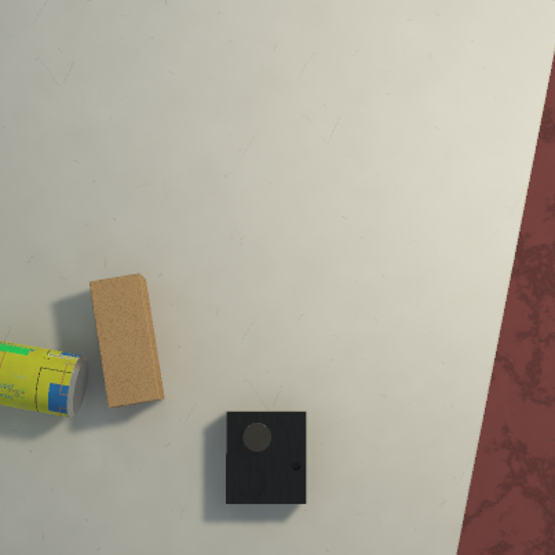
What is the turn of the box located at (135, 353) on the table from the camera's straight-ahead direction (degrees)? 14
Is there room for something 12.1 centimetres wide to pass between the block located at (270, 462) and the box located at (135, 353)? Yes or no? no
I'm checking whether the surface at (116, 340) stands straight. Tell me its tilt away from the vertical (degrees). 90
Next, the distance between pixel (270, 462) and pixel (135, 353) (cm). 18.0
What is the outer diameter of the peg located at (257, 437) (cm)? 2.9
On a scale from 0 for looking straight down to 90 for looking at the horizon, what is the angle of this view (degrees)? 8
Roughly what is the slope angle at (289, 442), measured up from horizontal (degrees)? 0
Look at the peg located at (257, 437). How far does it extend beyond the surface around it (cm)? 1.5
